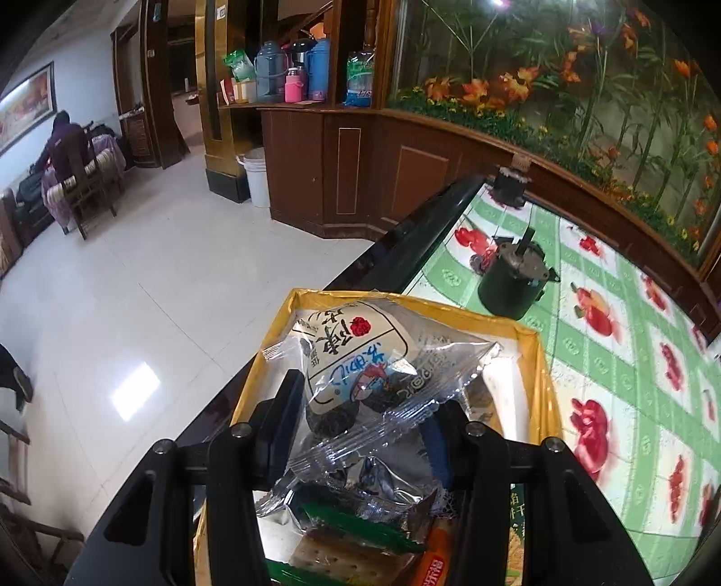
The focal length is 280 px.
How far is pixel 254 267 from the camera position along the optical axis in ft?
4.488

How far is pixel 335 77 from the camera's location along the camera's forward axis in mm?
994

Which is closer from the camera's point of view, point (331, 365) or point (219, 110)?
point (331, 365)

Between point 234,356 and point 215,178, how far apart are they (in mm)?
1536

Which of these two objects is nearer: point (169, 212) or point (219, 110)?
point (219, 110)

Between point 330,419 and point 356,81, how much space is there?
139.4 cm

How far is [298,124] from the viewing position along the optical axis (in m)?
1.109

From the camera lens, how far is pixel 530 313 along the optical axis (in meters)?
0.253

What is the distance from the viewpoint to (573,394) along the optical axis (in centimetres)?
19.0

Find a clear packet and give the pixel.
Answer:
(361, 374)

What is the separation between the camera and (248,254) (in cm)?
143.2

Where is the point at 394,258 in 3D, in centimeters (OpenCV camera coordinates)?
(3.8, -4.5, 28.1)

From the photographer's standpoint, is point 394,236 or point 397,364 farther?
point 394,236

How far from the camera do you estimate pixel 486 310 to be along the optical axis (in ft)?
0.824

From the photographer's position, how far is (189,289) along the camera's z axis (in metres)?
1.236

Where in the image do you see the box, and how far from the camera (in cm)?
(534, 361), 17.2 cm

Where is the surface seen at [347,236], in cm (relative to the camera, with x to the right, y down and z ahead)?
(-6.1, -37.9, 155.9)

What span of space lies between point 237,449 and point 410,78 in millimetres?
1395

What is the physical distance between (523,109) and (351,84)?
0.781 m
